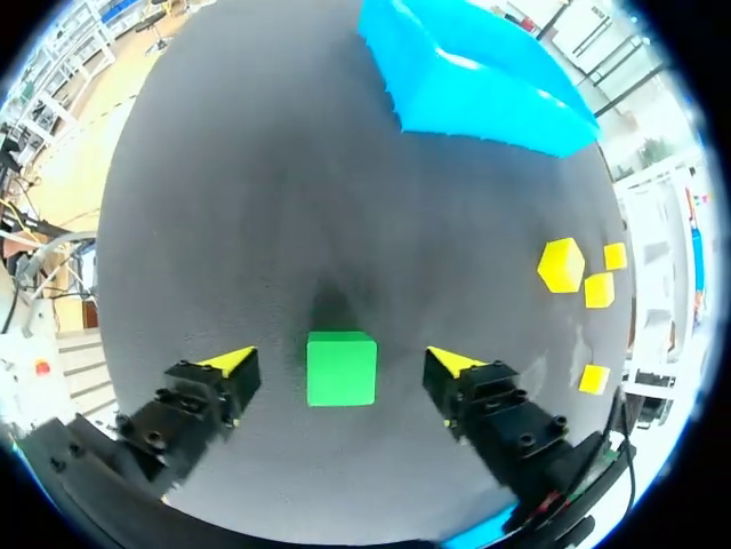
<question>What is the distance between the green cube at <340, 368> and the spot at <226, 321>, measured point to point? In cm, please.</question>
<answer>7.0</answer>
<question>Please determine whether the green cube at <340, 368> is closer to the camera than the spot at <282, 390>. True or false?</question>
<answer>True</answer>
<question>Estimate how far from the lens the spot at <390, 456> is. In cm, please.</question>
<answer>11.7</answer>
<question>the depth at the spot at <344, 118>? In cm, please.</question>
<answer>13.7</answer>
<question>What's the z-distance of the spot at <226, 321> from the camera? In cm, please.</question>
<answer>11.8</answer>
<question>distance from camera to the spot at <318, 247>? In cm, please.</question>
<answer>12.7</answer>
